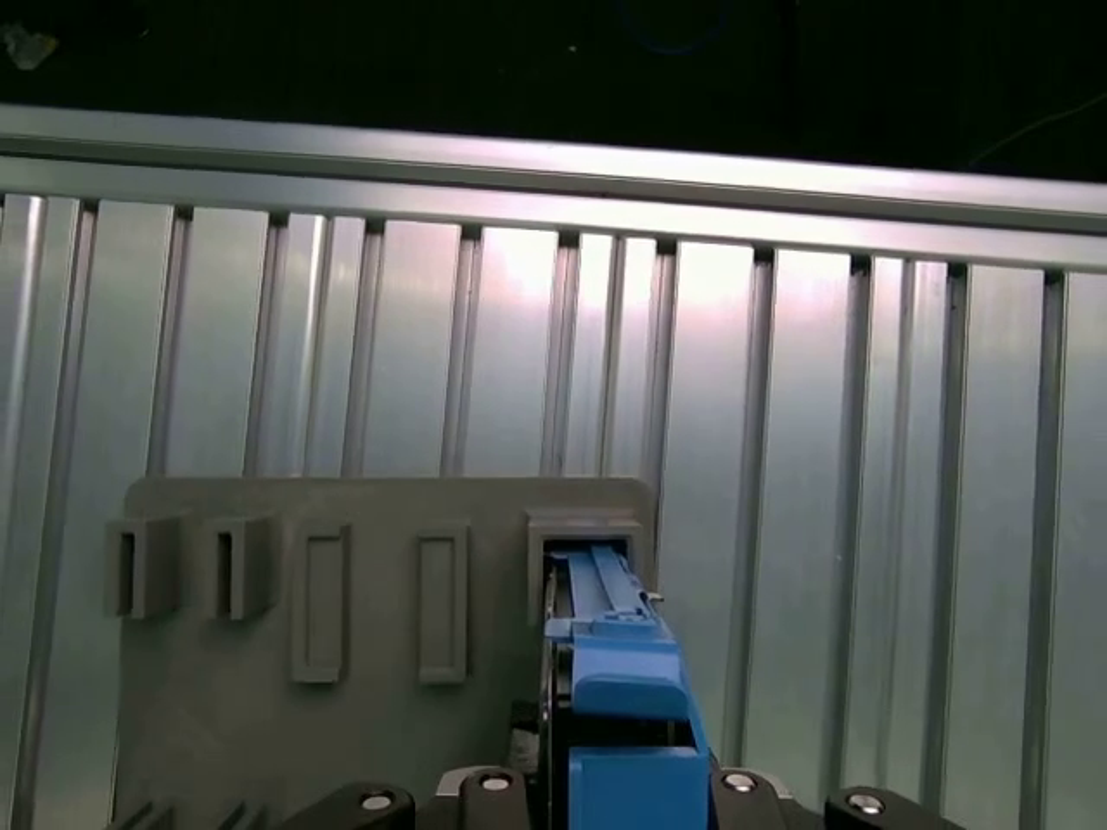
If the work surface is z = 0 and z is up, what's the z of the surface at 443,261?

About 0 millimeters.

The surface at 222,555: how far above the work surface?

About 26 millimeters.

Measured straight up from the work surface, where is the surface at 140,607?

About 30 millimeters.

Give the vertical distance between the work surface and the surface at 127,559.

About 27 millimeters.

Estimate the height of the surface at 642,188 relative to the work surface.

About 0 millimeters.

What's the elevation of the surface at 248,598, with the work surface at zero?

About 25 millimeters.

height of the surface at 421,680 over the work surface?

About 18 millimeters.

